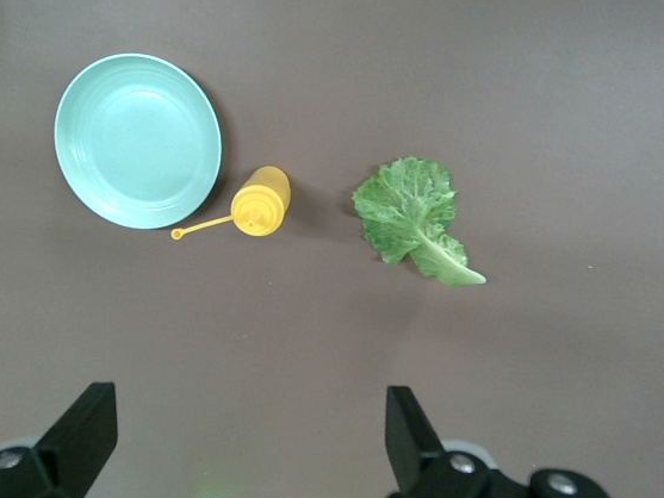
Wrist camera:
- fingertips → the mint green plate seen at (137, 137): 17.6 in.
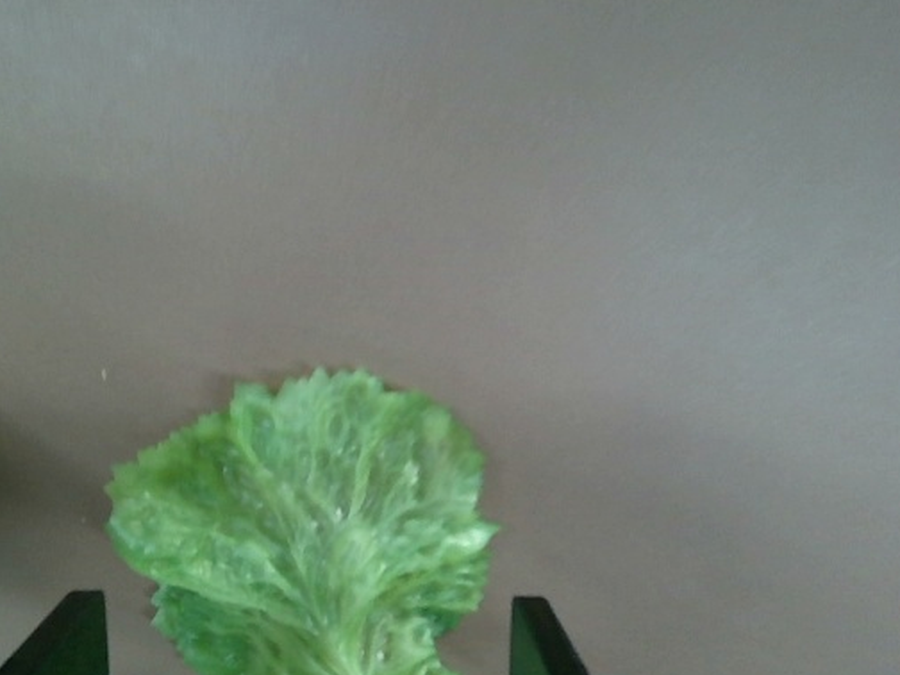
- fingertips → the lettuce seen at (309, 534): 1.7 in.
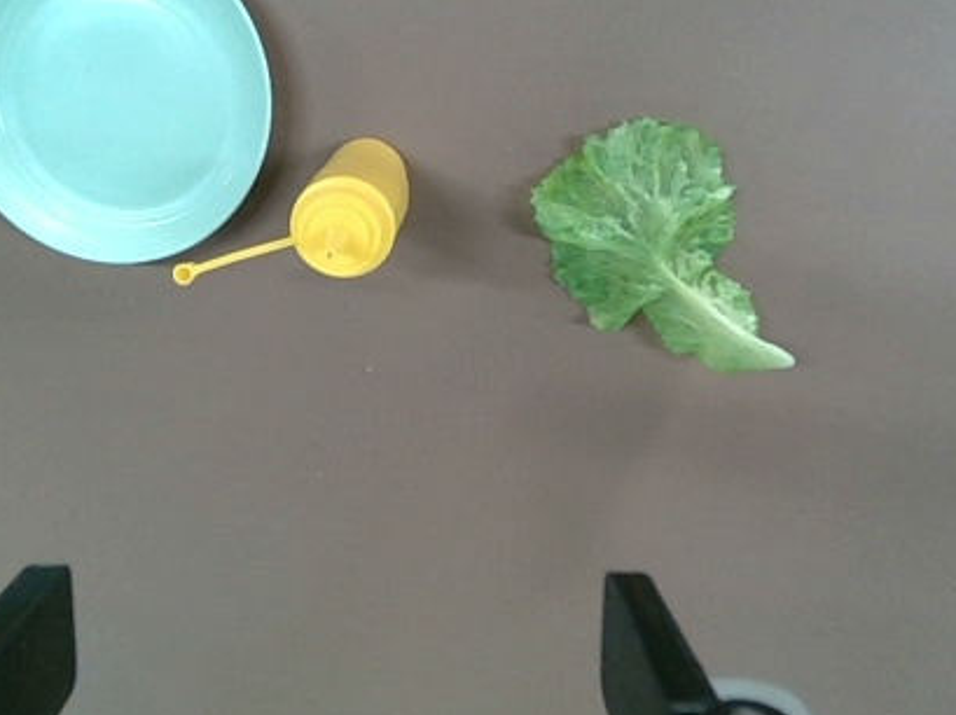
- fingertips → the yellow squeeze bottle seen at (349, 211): 10.0 in.
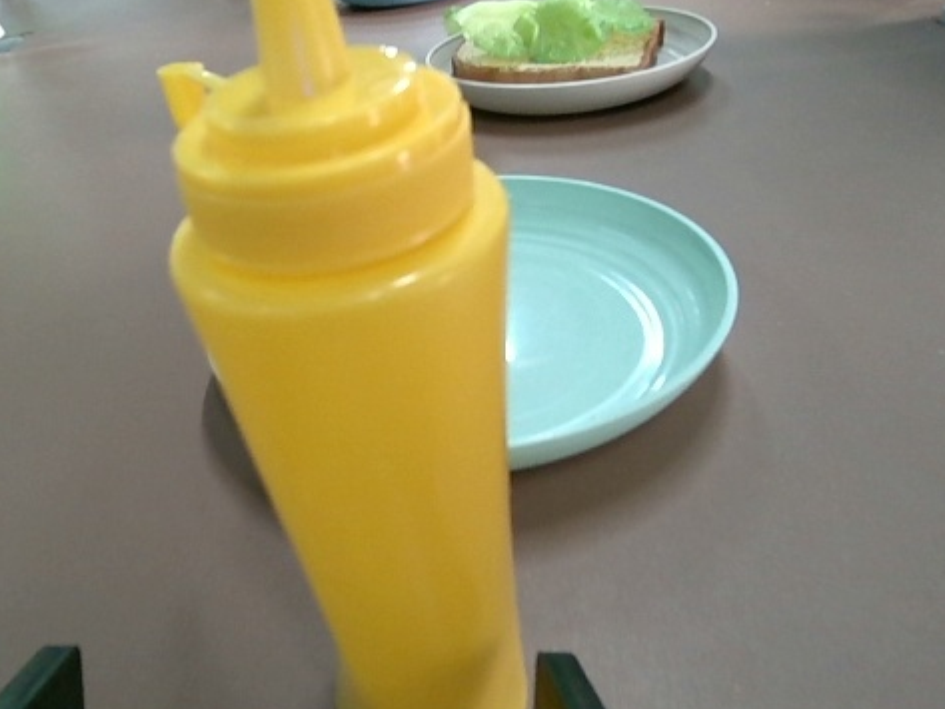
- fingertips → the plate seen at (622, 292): 8.2 in.
